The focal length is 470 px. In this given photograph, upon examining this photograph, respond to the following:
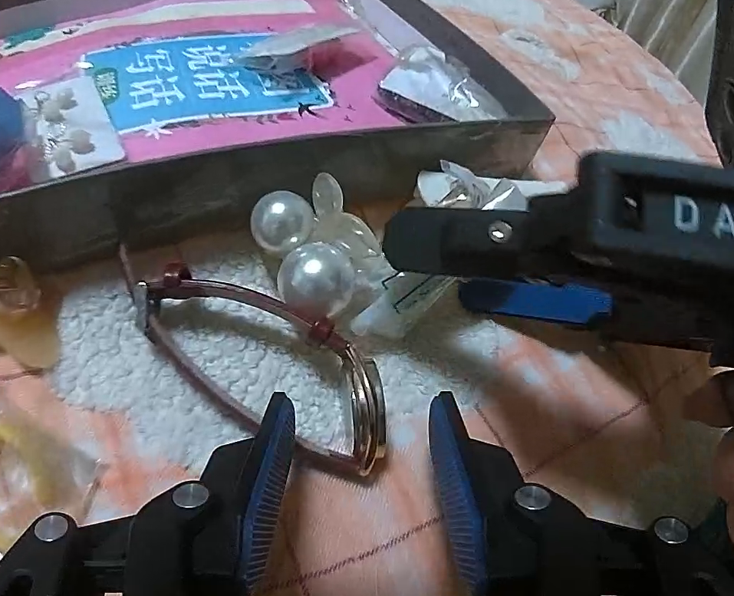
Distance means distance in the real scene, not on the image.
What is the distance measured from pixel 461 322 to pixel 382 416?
6.0 centimetres

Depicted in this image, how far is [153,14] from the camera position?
245mm

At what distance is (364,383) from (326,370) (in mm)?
24

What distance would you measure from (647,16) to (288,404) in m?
1.79

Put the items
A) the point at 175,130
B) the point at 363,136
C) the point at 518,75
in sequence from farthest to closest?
the point at 518,75 → the point at 175,130 → the point at 363,136

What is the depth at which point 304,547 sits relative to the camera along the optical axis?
11.8 cm

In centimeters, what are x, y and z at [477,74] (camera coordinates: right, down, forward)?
(6.2, -12.4, 23.7)

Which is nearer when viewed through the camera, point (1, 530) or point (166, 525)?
point (166, 525)

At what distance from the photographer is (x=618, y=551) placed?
0.203ft

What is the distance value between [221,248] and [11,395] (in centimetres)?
9.0

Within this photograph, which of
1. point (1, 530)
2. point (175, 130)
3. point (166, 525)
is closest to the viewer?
point (166, 525)

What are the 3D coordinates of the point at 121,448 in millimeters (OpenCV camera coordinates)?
(-70, 43, 117)

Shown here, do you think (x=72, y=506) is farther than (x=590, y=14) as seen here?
No

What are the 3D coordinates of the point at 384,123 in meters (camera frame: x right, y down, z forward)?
(0.009, -0.086, 0.222)

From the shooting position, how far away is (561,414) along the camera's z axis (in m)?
0.16

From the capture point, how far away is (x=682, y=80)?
1.17 meters

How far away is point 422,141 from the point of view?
0.17 meters

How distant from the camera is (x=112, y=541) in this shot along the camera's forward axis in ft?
0.21

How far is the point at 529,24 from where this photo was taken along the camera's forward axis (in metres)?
0.40

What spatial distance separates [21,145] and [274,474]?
0.14 m

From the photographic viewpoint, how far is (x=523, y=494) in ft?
0.25

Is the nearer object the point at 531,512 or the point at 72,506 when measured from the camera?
the point at 531,512

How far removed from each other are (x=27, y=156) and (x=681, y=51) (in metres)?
1.70
